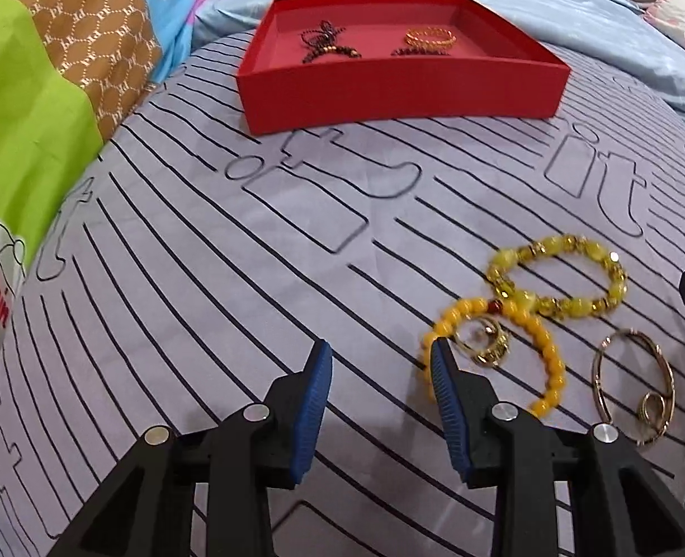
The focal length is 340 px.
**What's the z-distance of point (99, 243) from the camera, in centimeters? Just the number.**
18.3

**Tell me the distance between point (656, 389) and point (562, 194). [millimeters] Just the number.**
132

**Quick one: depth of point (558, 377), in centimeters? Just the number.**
12.5

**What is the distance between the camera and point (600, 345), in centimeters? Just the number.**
13.1

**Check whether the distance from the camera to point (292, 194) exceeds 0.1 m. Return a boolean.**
True

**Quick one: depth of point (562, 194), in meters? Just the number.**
0.179

